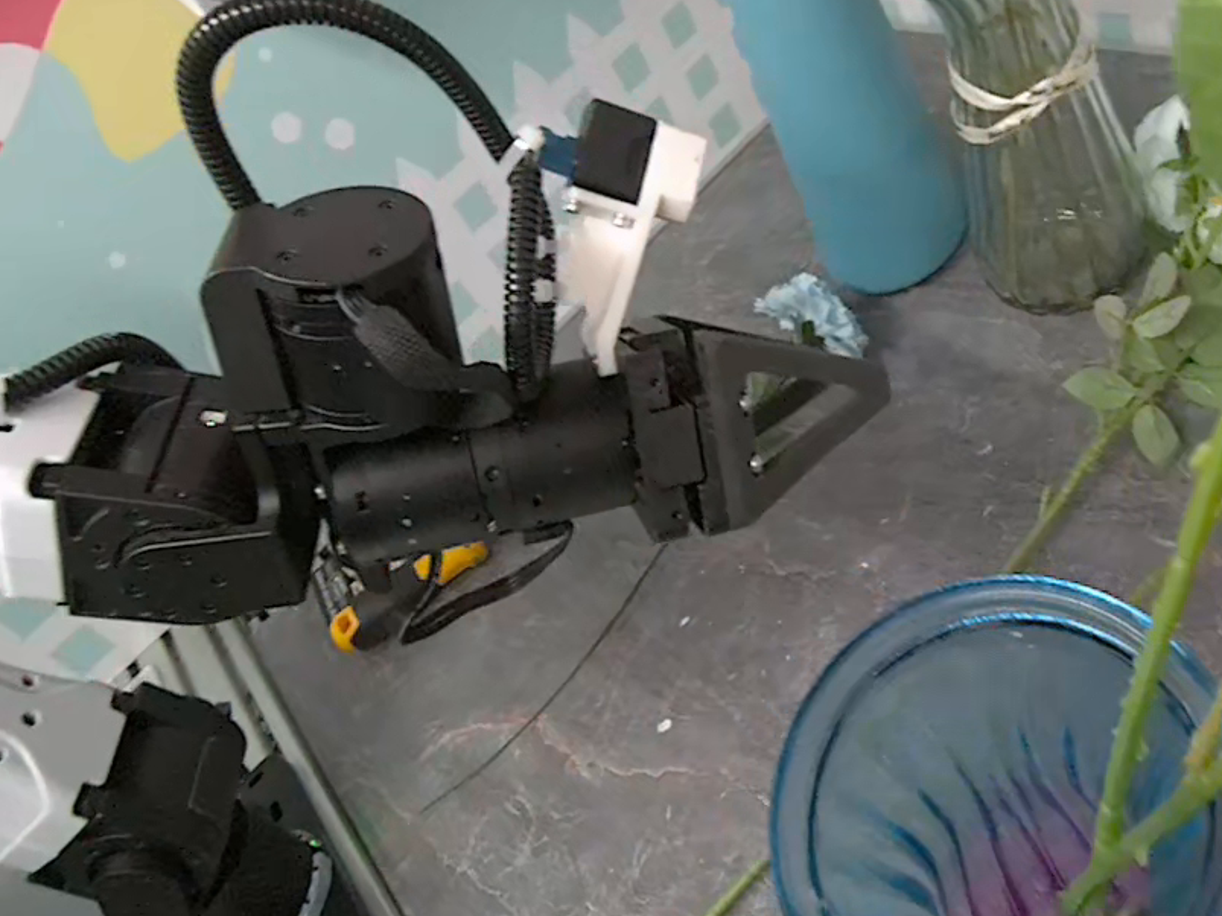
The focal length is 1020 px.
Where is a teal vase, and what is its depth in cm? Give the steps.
Position in the image: (872, 169)
Endpoints: (773, 133), (913, 80)
Size in the image = √((913 - 773)² + (133 - 80)²) = 150 px
Real size ≈ 8.8 cm
Distance = focal length · real size / size in the image = 1020 · 8.8 / 150 = 59.8 cm
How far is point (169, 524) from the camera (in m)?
0.34
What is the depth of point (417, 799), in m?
0.57
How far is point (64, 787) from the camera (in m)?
0.43
